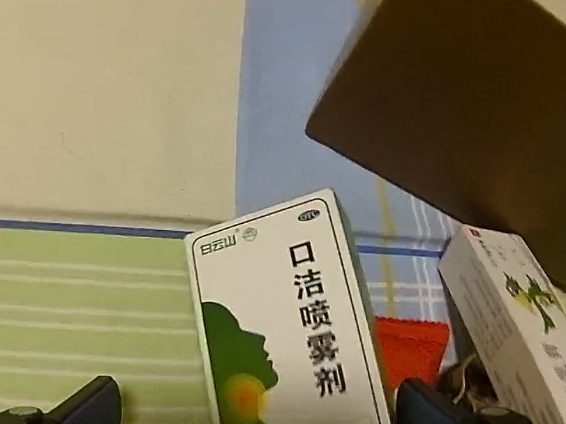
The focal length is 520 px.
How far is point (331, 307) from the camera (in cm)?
15.8
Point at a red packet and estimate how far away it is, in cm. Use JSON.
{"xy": [412, 339], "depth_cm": 19.2}
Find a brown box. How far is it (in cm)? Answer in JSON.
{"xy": [552, 150], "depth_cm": 18.0}
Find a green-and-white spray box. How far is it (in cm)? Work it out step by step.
Position in the image: (293, 360)
Endpoints: (208, 383), (378, 352)
Size in the image = √((378 − 208)² + (383 − 352)²) = 173 px
Actual size ≈ 5.5 cm
Depth = focal length × actual size ÷ size in the image = 520 × 5.5 ÷ 173 = 16.5 cm
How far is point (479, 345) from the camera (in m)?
0.197
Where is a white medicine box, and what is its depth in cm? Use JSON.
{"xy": [524, 332], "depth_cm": 17.4}
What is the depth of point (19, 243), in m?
0.185
